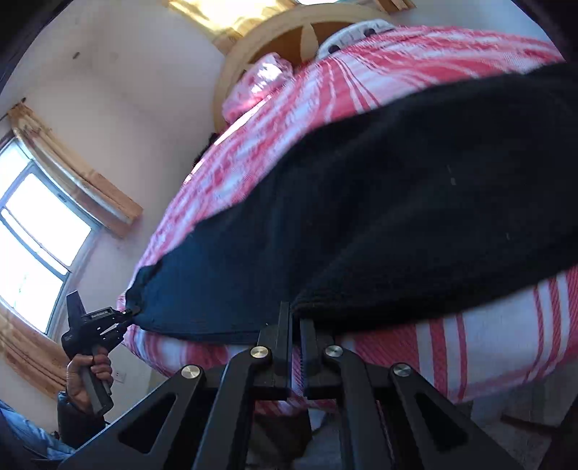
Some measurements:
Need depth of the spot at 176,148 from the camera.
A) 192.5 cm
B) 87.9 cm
A
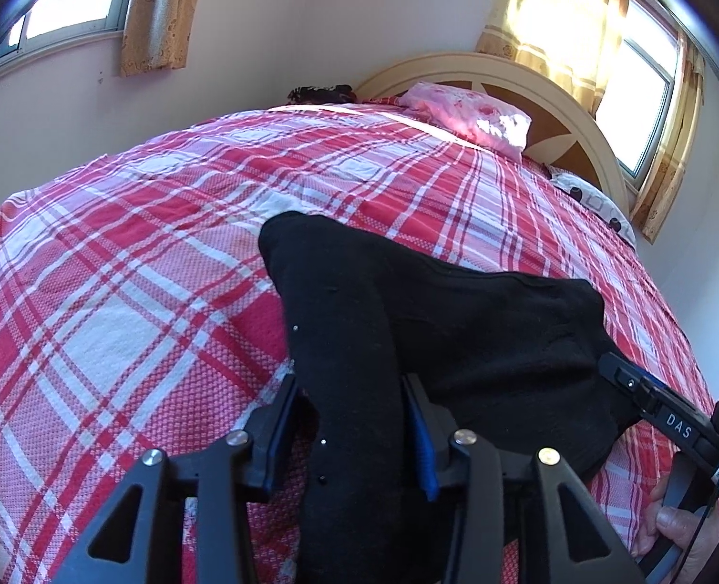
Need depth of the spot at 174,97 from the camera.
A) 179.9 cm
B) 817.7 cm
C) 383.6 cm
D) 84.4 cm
D
